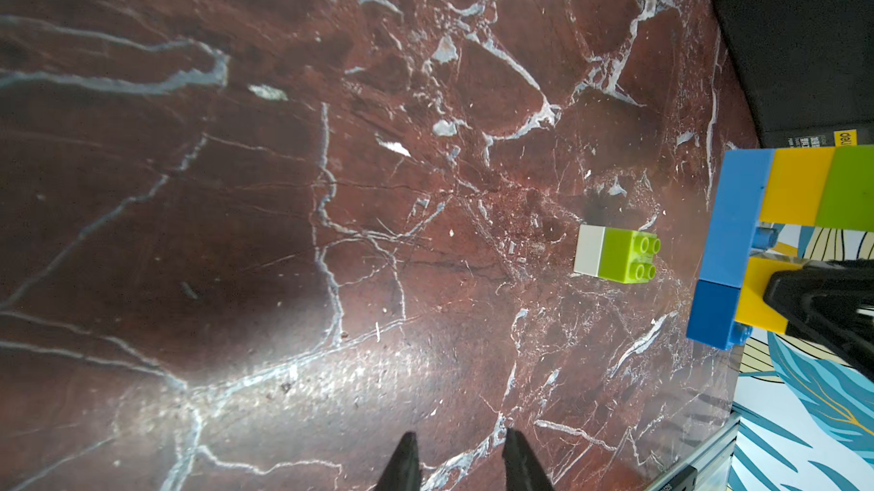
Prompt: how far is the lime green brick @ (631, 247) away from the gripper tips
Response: Around 6 in to the lime green brick @ (631, 247).

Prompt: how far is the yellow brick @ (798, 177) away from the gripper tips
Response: Around 8 in to the yellow brick @ (798, 177).

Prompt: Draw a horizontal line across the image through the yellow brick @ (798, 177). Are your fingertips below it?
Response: Yes.

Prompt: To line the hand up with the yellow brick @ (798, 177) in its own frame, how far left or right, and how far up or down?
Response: To center the yellow brick @ (798, 177) on the tool axis, the gripper moves 6 in right and 2 in up.

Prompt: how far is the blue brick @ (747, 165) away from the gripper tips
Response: Around 7 in to the blue brick @ (747, 165).

